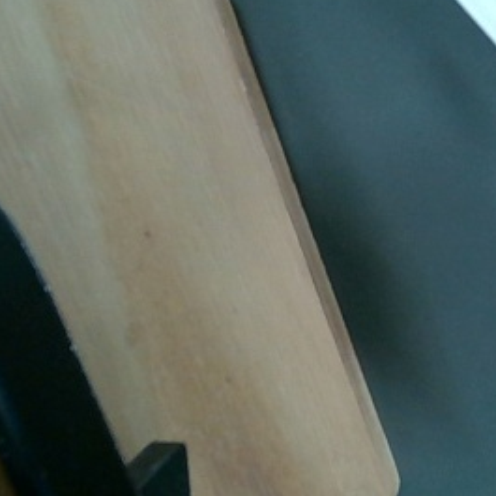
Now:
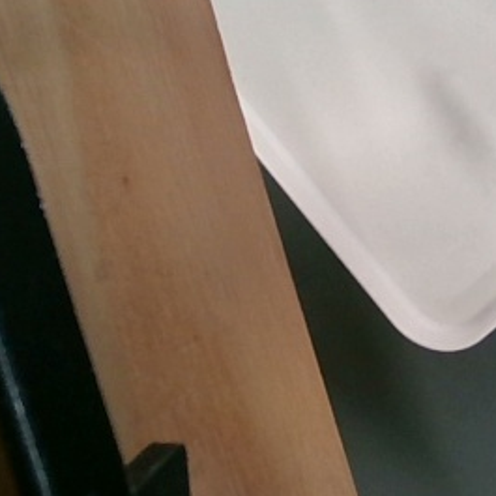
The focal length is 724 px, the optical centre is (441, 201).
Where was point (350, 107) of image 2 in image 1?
out of view
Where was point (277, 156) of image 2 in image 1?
out of view
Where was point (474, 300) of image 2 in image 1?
out of view
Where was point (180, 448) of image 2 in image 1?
on the gripper
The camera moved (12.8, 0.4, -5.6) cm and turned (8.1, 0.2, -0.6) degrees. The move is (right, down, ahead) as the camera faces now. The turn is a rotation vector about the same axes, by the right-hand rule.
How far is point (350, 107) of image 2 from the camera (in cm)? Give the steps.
Match in image 1: out of view, so can't triangulate
Depth by eye: about 36.1 cm
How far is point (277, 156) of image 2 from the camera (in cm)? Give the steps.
Match in image 1: out of view, so can't triangulate
Depth by eye: about 38.3 cm
